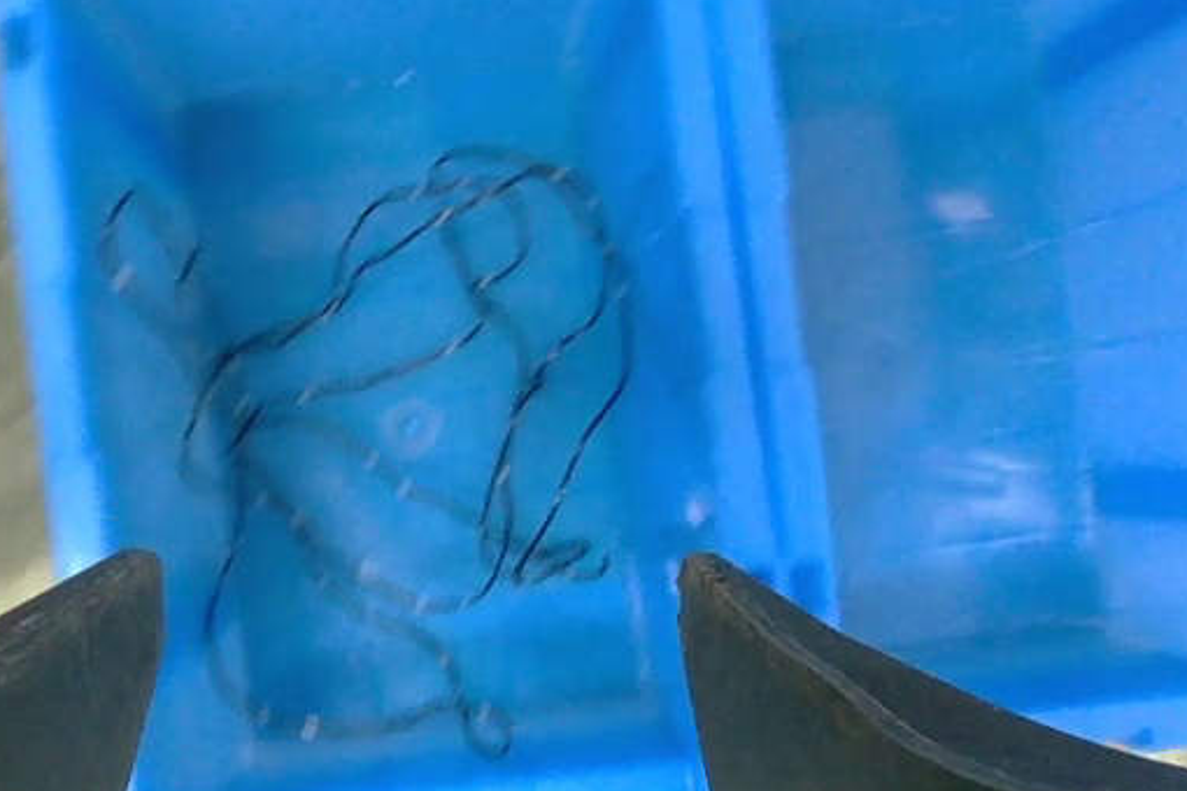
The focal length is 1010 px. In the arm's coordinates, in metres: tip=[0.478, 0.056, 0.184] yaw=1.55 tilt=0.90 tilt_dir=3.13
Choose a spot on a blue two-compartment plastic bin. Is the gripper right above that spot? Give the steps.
Blue two-compartment plastic bin: pixel (988, 131)
Spot straight below the gripper: (441, 518)
Gap right in the image ~ 0.177 m
Gap up in the image ~ 0.126 m
Image right, in the arm's axes = (cos(yaw), sin(yaw)) = (cos(1.55), sin(1.55)) = (0.021, 1.000)
Image up, in the arm's axes = (-sin(yaw), cos(yaw)) = (-1.000, 0.021)
Move = gap right * image right + gap up * image up = 0.177 * (0.021, 1.000) + 0.126 * (-1.000, 0.021) = (-0.122, 0.180) m
Goal = tip + move = (0.478, 0.056) + (-0.122, 0.180) = (0.356, 0.236) m
Distance to move = sqrt((-0.122)**2 + 0.180**2) = 0.217 m
Lined up (within 0.02 m)? 0.217 >= 0.02, so no
